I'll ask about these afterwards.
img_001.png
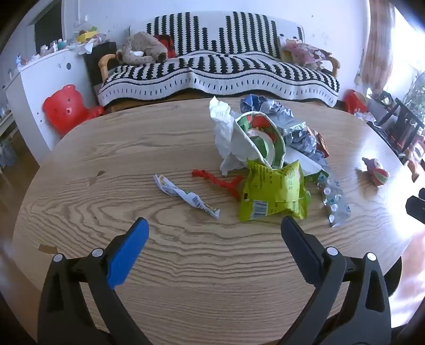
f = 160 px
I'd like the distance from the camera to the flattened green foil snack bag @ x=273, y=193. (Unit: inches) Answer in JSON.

{"result_in": 6.8}

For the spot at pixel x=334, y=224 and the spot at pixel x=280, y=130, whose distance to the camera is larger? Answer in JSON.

{"result": "spot at pixel x=280, y=130"}

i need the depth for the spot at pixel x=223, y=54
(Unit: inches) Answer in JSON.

{"result_in": 42.7}

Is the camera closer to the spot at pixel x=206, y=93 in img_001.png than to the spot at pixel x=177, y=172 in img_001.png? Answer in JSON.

{"result": false}

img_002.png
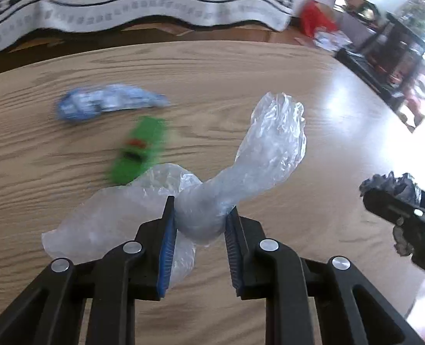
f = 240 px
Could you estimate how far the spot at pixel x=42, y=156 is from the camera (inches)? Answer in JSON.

{"result_in": 7.9}

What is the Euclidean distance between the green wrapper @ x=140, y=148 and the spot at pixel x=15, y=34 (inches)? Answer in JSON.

{"result_in": 29.9}

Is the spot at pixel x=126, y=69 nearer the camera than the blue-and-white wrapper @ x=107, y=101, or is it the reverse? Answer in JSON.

{"result": "blue-and-white wrapper @ x=107, y=101"}

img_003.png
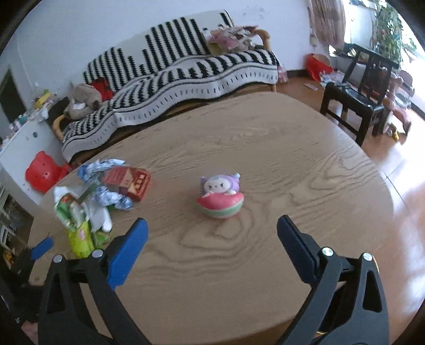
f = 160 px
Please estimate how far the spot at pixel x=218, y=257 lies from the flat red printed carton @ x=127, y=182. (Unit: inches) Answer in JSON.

{"result_in": 8.4}

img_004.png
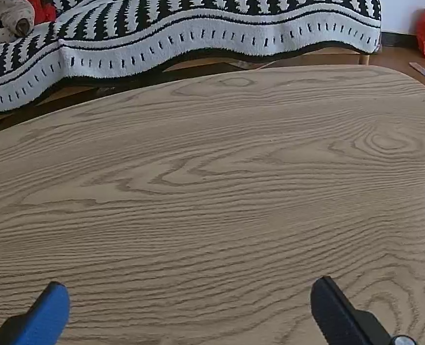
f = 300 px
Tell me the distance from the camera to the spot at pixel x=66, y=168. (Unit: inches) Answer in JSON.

{"result_in": 12.7}

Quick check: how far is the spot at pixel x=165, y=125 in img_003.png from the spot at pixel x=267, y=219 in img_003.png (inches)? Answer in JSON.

{"result_in": 15.4}

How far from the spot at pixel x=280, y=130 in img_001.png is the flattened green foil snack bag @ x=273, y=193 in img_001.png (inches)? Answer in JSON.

{"result_in": 4.4}

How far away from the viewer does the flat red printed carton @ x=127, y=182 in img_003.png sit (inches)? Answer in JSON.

{"result_in": 11.2}

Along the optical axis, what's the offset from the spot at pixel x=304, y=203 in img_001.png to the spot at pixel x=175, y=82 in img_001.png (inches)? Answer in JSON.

{"result_in": 24.2}

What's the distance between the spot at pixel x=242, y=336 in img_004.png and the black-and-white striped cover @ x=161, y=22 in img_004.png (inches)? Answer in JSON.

{"result_in": 33.0}

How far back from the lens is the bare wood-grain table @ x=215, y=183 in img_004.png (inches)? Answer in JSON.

{"result_in": 11.1}

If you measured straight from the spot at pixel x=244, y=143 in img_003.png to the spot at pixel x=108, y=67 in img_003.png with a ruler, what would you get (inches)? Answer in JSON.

{"result_in": 58.8}

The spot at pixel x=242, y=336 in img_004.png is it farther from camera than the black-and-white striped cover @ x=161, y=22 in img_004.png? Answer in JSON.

{"result": false}

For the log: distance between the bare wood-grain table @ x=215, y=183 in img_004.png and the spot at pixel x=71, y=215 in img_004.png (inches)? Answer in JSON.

{"result_in": 5.7}

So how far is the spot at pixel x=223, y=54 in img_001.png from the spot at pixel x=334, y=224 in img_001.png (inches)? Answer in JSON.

{"result_in": 54.4}

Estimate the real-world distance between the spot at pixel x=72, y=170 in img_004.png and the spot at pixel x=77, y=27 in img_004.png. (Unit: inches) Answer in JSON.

{"result_in": 27.7}

